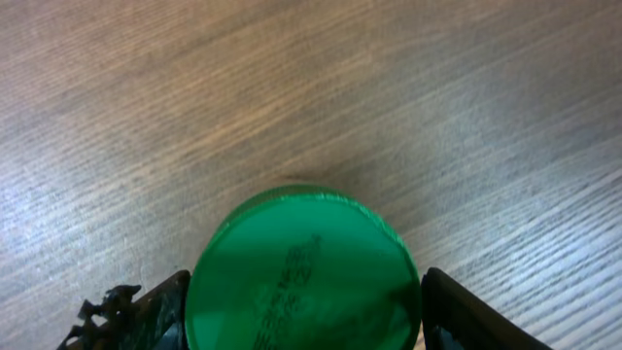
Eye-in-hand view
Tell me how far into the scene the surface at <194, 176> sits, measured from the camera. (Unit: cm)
16.5 cm
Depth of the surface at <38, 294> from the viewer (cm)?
15.8 cm
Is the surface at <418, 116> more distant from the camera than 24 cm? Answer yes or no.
no
